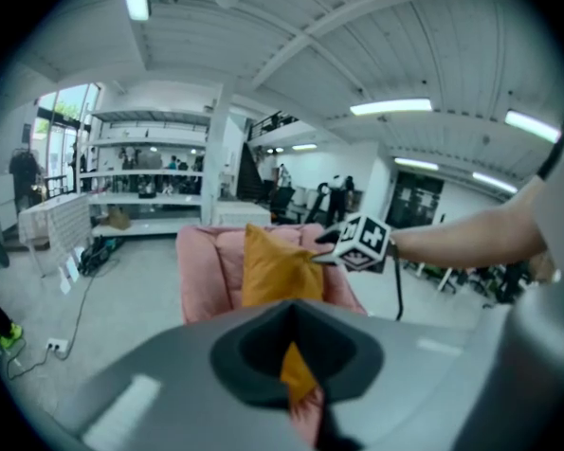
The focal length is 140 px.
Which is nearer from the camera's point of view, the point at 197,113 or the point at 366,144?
the point at 197,113

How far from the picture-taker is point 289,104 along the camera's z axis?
8.063 feet

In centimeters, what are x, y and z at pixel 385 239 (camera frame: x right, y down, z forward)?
(18.2, 2.4, 21.5)

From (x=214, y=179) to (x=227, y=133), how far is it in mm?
3193

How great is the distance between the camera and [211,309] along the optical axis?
13.83 inches

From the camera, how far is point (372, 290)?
4.948ft

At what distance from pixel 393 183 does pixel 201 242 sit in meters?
5.74

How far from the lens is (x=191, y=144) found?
163.3cm

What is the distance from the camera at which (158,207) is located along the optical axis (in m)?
2.28

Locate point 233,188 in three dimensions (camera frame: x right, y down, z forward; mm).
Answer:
(-1462, -1133, 4142)

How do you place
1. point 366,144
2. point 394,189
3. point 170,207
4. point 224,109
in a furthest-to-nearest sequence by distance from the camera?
point 394,189
point 366,144
point 170,207
point 224,109

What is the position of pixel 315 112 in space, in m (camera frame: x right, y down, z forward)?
(0.736, -2.650, 2.764)

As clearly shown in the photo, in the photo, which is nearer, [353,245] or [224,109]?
[353,245]

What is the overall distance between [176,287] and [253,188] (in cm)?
432.3

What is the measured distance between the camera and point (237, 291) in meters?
0.47

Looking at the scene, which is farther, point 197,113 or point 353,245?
point 197,113

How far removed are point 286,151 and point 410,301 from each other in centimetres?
585.6

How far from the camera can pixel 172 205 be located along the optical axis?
8.014ft

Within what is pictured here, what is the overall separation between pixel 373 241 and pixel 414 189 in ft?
18.17

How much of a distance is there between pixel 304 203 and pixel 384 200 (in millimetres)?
2723

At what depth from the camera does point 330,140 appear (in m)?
4.01

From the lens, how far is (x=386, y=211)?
433.3 cm

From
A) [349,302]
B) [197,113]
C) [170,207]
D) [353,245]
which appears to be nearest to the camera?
[353,245]
